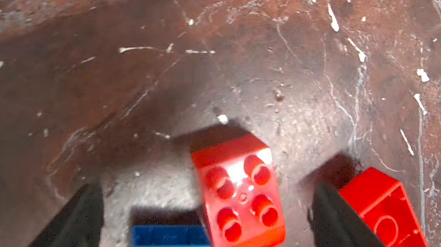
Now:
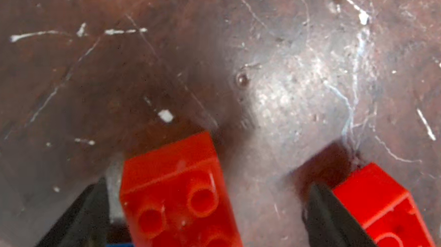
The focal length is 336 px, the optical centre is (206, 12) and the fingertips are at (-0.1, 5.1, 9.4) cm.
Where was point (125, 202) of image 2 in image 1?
[203, 176]
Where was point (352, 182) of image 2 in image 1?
[355, 182]
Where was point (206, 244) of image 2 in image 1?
[262, 212]
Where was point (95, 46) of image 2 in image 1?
[178, 61]
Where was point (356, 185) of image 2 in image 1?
[359, 183]
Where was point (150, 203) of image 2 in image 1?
[227, 176]
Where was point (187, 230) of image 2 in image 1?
[250, 200]
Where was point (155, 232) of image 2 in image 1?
[229, 199]
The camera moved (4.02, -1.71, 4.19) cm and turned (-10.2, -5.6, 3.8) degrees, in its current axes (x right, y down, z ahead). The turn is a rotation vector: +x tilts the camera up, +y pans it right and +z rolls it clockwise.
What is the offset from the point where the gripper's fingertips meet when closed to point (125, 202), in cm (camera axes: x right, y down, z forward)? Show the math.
In image 1: (203, 176)
Lens distortion: small
Corrected for the turn = (203, 176) rotated by (10.2, 5.6, -3.8) degrees = (243, 107)
Shift in x = 243 − 125 = 118 px
Pixels from centre = 243 − 206 = 37 px
Depth = (focal length × move right − pixels from centre × move ahead) / shift = (336 × 4.02 − 37 × 4.19) / 118 = (1350.72 − 155.03) / 118 = 1195.69 / 118 = 10.1 cm
Right of the camera ≈ -2.5 cm
Down from the camera ≈ 5.3 cm
From the fingertips = (right, down, depth) − fingertips = (-2.5, 5.3, 10.1) − (-0.1, 5.1, 9.4) = (-2.4, 0.2, 0.7) cm
Is that point where the fingertips would close? maybe
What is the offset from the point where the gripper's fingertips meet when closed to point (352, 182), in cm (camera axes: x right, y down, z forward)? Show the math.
In image 1: (355, 182)
Lens distortion: small
Corrected for the turn = (355, 182) rotated by (10.2, 5.6, -3.8) degrees = (393, 108)
Shift in y = 108 − 182 = -74 px
Pixels from centre = 108 − 12 = 96 px
Depth = (focal length × move down − pixels from centre × move ahead) / shift = (336 × (-1.71) − 96 × 4.19) / (-74) = (-574.56 − 402.24) / (-74) = -976.8 / (-74) = 13.2 cm
Right of the camera ≈ 5.7 cm
Down from the camera ≈ 6.3 cm
From the fingertips = (right, down, depth) − fingertips = (5.7, 6.3, 13.2) − (-0.1, 5.1, 9.4) = (5.8, 1.2, 3.8) cm
Is that point where the fingertips would close? no
